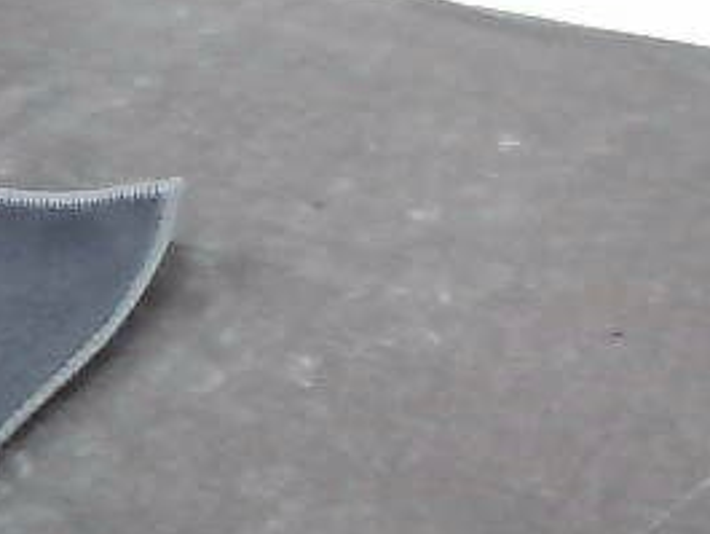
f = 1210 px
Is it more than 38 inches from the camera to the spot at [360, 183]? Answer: No
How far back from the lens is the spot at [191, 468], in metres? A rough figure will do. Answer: 0.33 metres
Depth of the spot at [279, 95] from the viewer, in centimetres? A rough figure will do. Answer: 58 centimetres
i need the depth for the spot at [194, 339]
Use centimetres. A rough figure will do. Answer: 39 centimetres
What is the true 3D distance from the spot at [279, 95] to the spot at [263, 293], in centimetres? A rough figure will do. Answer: 18 centimetres
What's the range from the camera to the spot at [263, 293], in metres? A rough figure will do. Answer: 0.42 metres
